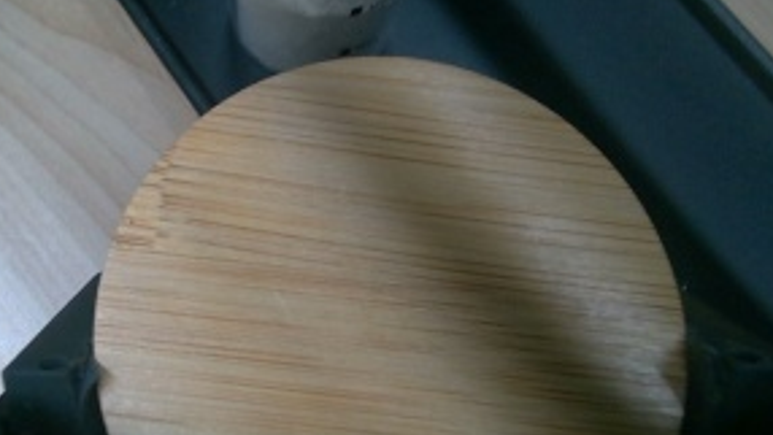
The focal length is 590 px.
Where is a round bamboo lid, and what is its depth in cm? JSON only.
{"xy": [390, 317], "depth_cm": 6.0}
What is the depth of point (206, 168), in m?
0.062
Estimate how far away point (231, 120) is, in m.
0.063
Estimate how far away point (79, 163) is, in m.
0.213
